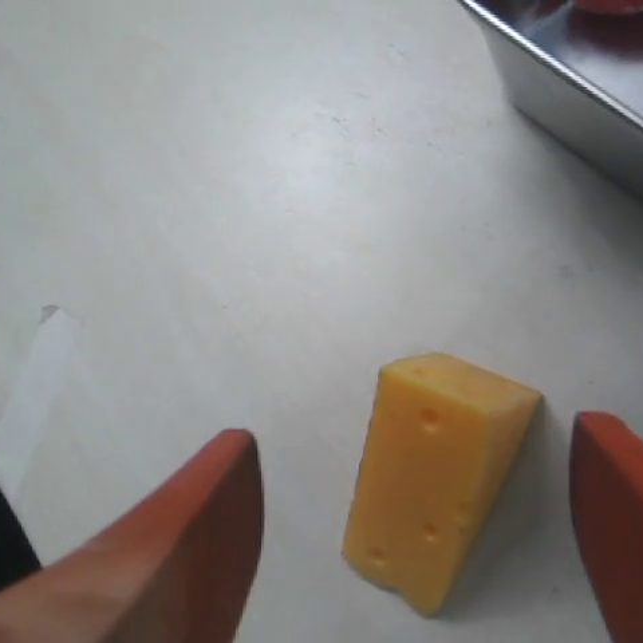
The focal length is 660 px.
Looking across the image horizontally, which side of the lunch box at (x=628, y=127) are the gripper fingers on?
Left
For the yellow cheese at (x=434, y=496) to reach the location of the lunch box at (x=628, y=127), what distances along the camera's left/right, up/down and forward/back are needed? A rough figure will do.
5 cm to the right; 9 cm up; 0 cm back
